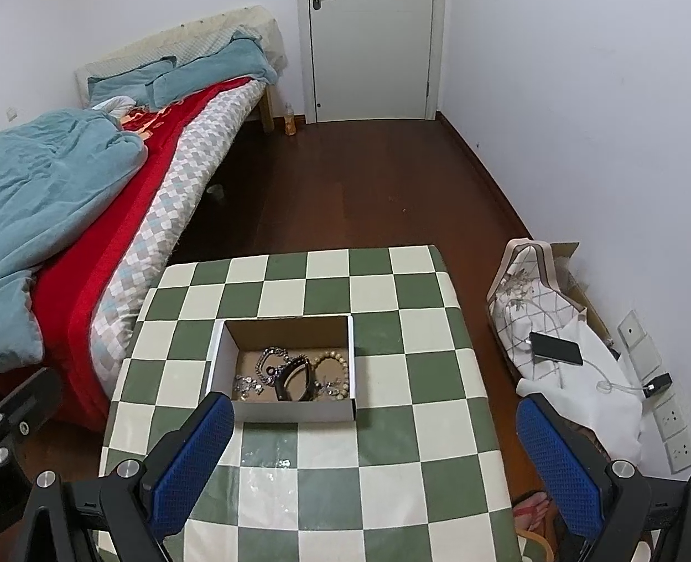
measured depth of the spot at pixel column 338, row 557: 288 millimeters
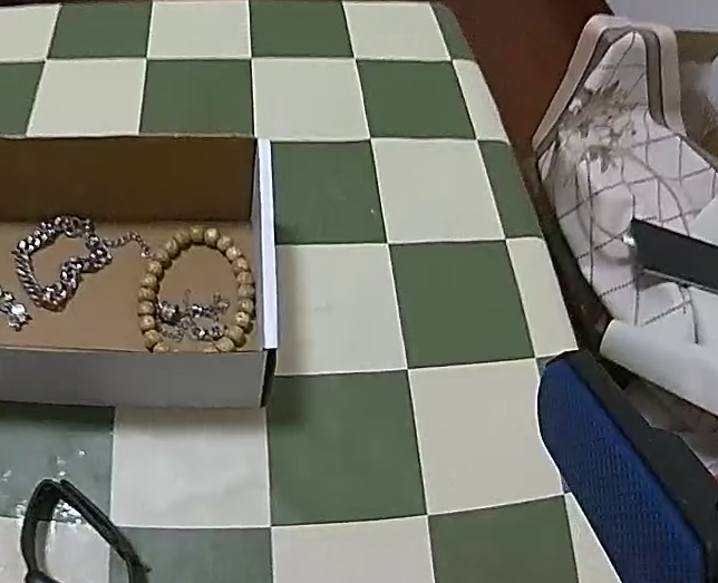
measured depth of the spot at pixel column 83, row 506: 285 millimeters
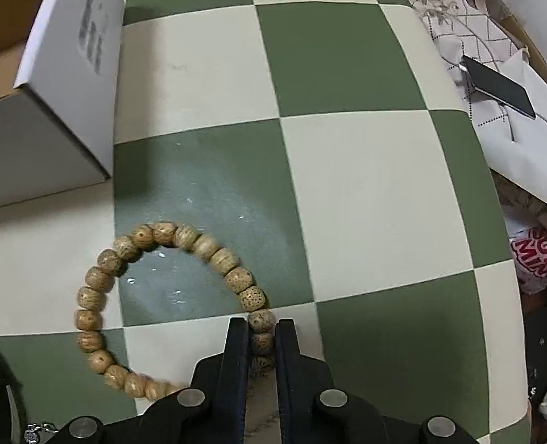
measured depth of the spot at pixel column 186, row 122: 146 millimeters
